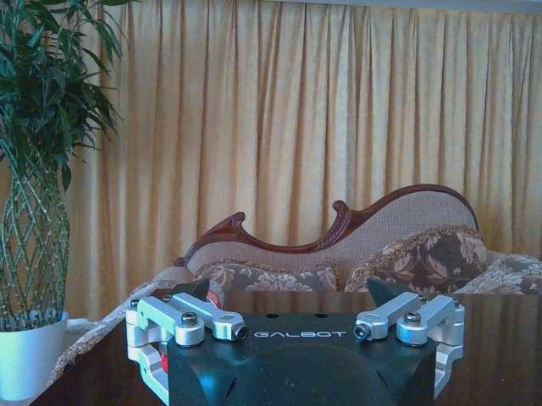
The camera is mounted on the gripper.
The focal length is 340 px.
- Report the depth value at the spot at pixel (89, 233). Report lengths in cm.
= 229
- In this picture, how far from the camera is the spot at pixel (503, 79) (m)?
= 2.45
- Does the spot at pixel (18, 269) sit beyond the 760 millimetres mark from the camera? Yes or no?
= yes
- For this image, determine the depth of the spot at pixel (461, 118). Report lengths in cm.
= 242
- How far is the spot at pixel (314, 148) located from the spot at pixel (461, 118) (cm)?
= 111
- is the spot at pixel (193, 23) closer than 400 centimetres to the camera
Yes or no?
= yes
